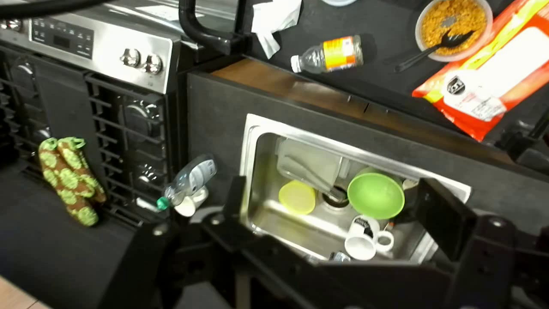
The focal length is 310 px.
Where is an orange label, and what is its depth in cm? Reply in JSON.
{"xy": [340, 58], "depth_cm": 65.4}
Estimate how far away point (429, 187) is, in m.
0.149
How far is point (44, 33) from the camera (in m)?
0.886
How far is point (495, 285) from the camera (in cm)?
7.8
